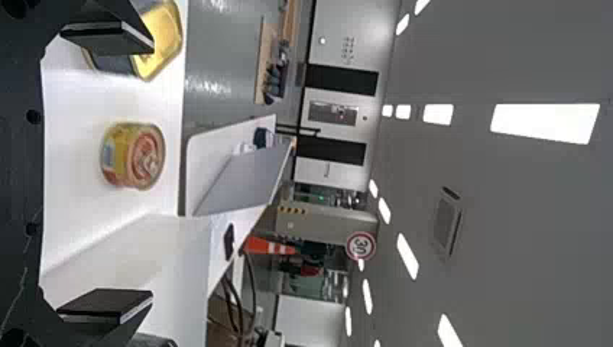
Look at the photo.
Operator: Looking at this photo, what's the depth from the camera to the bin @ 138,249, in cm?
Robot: Approximately 33.9 centimeters.
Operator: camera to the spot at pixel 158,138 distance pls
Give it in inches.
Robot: Approximately 14.7 inches.
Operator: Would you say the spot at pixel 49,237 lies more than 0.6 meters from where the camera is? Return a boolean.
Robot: False
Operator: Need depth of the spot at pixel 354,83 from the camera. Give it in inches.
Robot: Approximately 436.3 inches.
